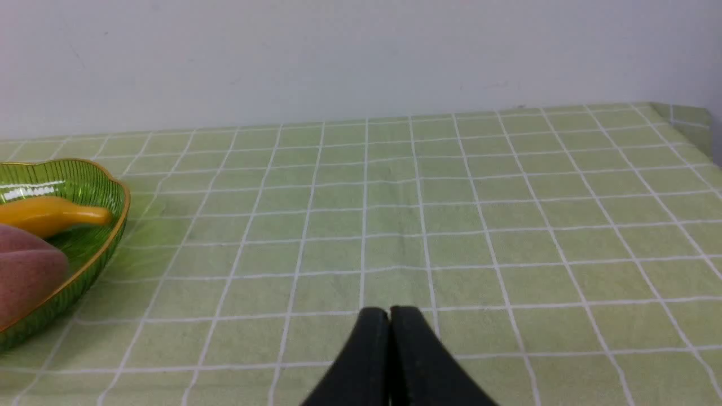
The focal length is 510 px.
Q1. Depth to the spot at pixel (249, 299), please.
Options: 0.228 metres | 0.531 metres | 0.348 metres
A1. 0.348 metres

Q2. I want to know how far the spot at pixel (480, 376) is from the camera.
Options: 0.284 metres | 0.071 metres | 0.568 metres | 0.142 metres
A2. 0.284 metres

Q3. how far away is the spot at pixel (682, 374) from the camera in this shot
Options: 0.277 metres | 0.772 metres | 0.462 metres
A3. 0.277 metres

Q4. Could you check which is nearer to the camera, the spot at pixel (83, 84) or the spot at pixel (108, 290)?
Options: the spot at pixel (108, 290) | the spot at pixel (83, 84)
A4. the spot at pixel (108, 290)

